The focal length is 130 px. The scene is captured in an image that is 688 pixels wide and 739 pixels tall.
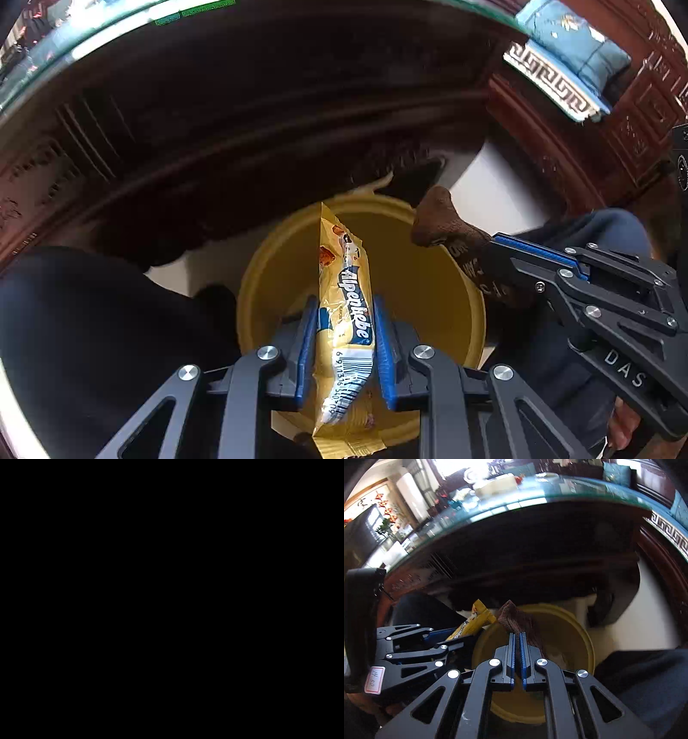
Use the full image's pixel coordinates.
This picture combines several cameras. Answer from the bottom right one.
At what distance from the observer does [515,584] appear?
308 millimetres

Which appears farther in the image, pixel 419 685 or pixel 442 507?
pixel 442 507

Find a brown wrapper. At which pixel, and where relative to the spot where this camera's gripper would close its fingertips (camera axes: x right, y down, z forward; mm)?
(522,623), offset (8, -14, 20)

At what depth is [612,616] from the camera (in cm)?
37.7

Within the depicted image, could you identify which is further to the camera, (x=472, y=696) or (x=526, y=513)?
(x=526, y=513)

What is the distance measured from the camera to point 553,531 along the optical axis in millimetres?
203

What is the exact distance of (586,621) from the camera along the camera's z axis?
517 mm

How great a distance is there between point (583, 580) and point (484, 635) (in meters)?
0.284

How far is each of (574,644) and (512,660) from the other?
273mm

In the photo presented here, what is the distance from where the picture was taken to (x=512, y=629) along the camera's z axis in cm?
13.1

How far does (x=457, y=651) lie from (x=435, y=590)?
0.310m

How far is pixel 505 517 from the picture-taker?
17.6 cm

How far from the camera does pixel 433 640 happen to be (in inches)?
5.59

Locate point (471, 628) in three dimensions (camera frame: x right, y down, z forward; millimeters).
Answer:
(-60, 34, 170)

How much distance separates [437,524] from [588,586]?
46.0 cm

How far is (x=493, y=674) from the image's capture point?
0.071 metres

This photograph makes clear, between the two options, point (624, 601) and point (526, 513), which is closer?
point (526, 513)

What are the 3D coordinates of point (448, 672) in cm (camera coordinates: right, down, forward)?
(-4.0, 4.2, 6.4)
